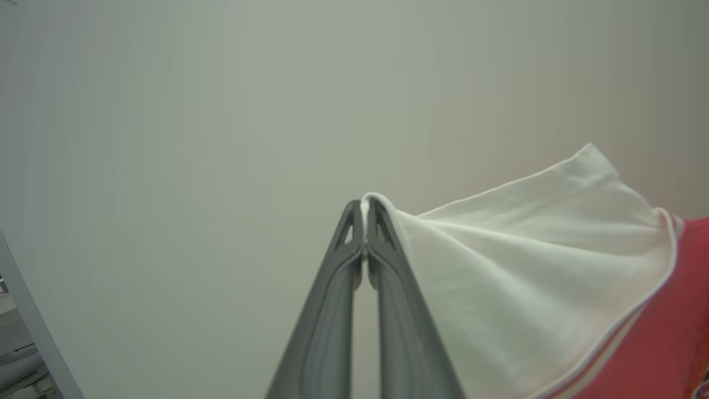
**How far is it from the surface at (x=230, y=100) over to the surface at (x=390, y=142), in mm?**
260 mm

**How far does the surface at (x=230, y=100) lie from the point of view of this shot, in mm?**
421 mm

**how about the surface at (x=129, y=199), is it farther than 200 mm from the camera
Write 1 for yes and 0 for no.**
1

**Find the distance between the surface at (x=124, y=149) and the camera. I need it in mm.**
409 mm

**What's the depth of the surface at (x=342, y=114) in this frame, in mm?**
430 mm

**Straight-line distance, the surface at (x=312, y=35) to the surface at (x=342, y=114), in mm?**
138 mm

**Work out how far the surface at (x=390, y=142) is from the camera's viewpoint. I need it in mm.**
440 mm

